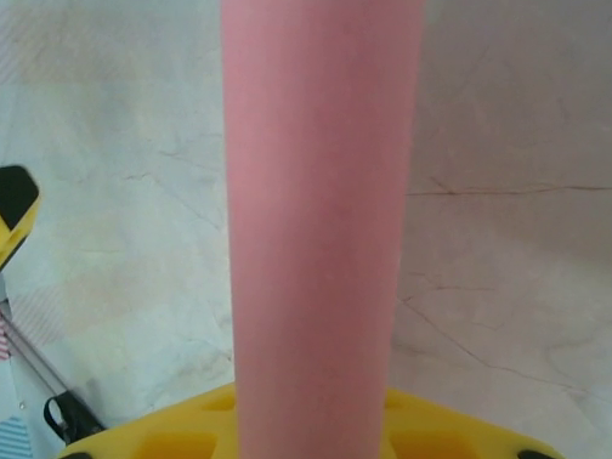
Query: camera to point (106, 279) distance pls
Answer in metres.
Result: 0.324 metres
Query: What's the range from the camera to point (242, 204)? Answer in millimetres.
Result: 42 millimetres
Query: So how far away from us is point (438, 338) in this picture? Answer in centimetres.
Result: 14.8 centimetres
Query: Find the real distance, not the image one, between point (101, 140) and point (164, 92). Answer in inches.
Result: 3.2 inches
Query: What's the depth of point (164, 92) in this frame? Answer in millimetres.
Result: 219 millimetres
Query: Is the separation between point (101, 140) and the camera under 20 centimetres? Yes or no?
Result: no
